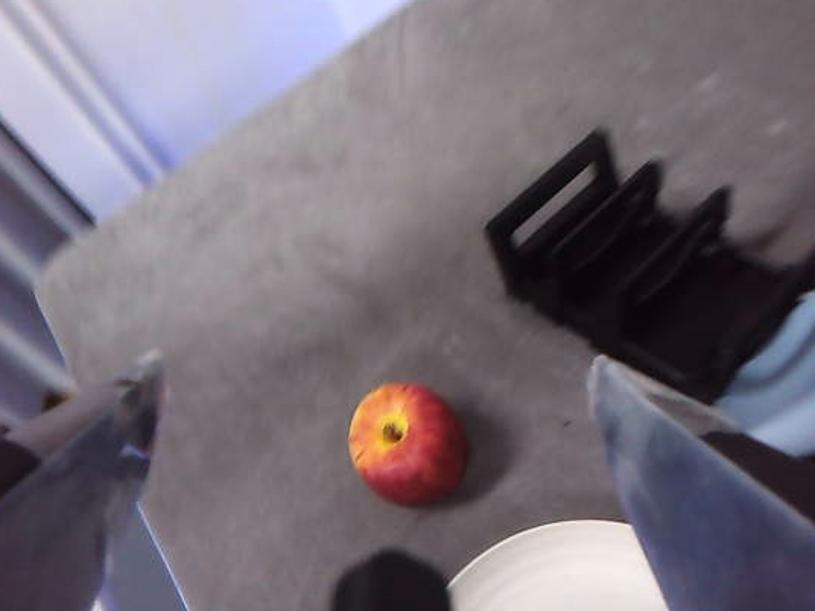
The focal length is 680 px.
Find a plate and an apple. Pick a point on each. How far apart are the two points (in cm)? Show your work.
Plate: at (584, 564), depth ~ 36.6 cm
Apple: at (408, 447), depth ~ 39.8 cm
Gap in the image plane ~ 10.6 cm
Depth gap = 39.8 - 36.6 = 3.2 cm
Straight-line distance = sqrt(gap in the image plane**2 + depth gap**2) = sqrt(10.6**2 + 3.2**2) = 11.1 cm
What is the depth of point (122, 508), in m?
0.11
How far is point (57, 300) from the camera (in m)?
0.71
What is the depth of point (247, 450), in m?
0.51
